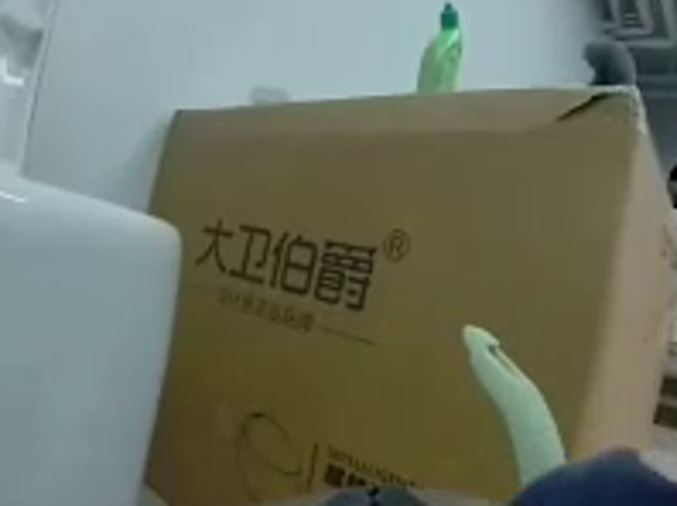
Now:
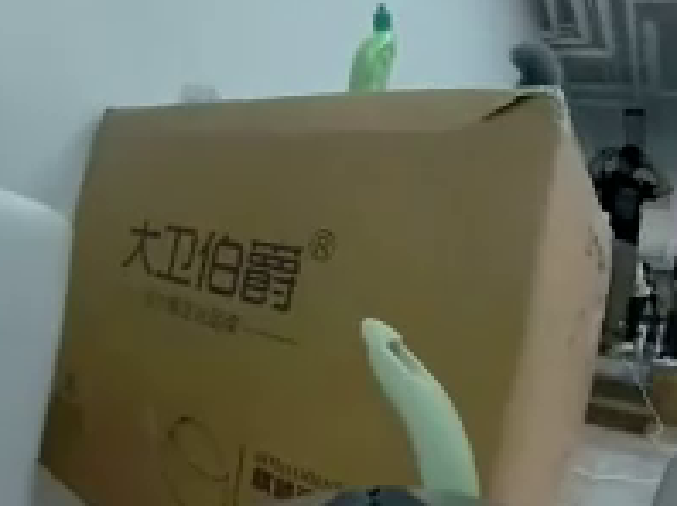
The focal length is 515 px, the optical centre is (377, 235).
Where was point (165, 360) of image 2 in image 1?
[239, 357]
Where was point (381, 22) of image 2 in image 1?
[448, 20]
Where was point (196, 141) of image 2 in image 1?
[268, 143]
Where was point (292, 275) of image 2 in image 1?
[366, 274]
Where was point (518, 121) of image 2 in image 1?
[593, 121]
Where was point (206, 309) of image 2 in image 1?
[280, 307]
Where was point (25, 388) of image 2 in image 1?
[141, 394]
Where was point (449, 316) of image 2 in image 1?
[525, 317]
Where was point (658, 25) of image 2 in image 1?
out of view
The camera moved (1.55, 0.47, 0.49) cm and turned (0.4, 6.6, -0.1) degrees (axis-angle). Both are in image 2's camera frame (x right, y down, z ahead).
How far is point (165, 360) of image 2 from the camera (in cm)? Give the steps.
In image 1: (239, 357)
Lens distortion: too large to triangulate
Depth ≈ 63.9 cm
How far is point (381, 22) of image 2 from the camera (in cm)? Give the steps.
In image 1: (448, 20)
Lens distortion: too large to triangulate
Depth ≈ 78.2 cm
